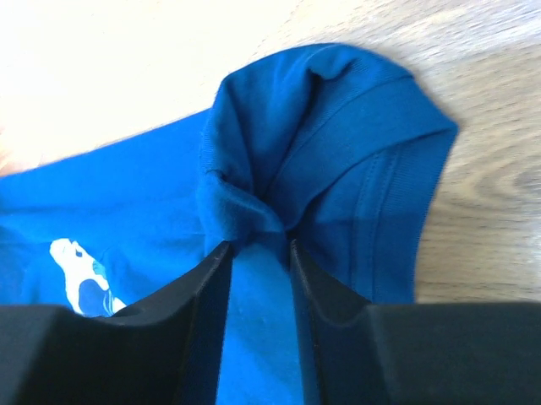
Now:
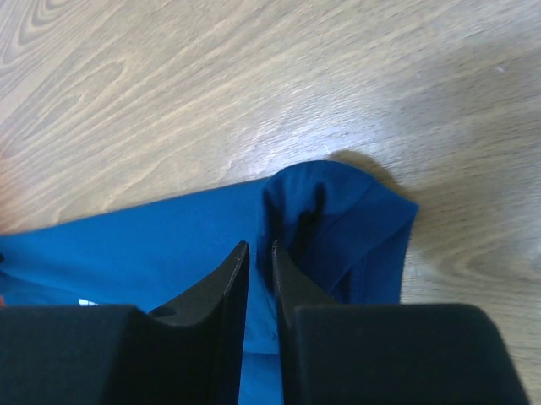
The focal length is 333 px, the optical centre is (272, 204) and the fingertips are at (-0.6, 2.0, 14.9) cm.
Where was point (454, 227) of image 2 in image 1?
[502, 131]
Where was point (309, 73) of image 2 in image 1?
out of view
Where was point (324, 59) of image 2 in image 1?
out of view
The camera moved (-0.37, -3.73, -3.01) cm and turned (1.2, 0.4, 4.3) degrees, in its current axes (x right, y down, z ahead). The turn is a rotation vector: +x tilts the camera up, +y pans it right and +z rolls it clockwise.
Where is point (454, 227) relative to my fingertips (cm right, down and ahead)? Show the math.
Same point in image 1: (502, 131)
Lens distortion: small
Without the rotation = (502, 131) rotated by (-1.2, -0.4, -4.3) degrees = (492, 122)
Parallax in y = 122 - 227 = -105 px
Pixels from centre = 122 - 204 = -82 px
Depth = (focal length · move down - pixels from centre · move ahead) / parallax = (333 · (-3.73) - (-82) · (-3.01)) / (-105) = (-1242.09 - 246.82) / (-105) = -1488.91 / (-105) = 14.2 cm
Right of the camera = (x - centre x) · depth / focal length = (454 - 272) · 14.2 / 333 = 7.8 cm
Down from the camera = (y - centre y) · depth / focal length = (227 - 204) · 14.2 / 333 = 1.0 cm
From the fingertips = (right, down, depth) - fingertips = (7.8, 1.0, 14.2) - (-0.6, 2.0, 14.9) = (8.4, -1.0, -0.7) cm
Between the fingers? no
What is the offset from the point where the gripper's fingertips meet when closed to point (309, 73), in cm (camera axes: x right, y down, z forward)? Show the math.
Same point in image 1: out of view, so can't triangulate
Depth ≈ 15.8 cm
Right of the camera = (x - centre x) · depth / focal length = (309 - 272) · 15.8 / 333 = 1.8 cm
Down from the camera = (y - centre y) · depth / focal length = (73 - 204) · 15.8 / 333 = -6.2 cm
From the fingertips = (right, down, depth) - fingertips = (1.8, -6.2, 15.8) - (-0.6, 2.0, 14.9) = (2.4, -8.2, 0.9) cm
Between the fingers? no
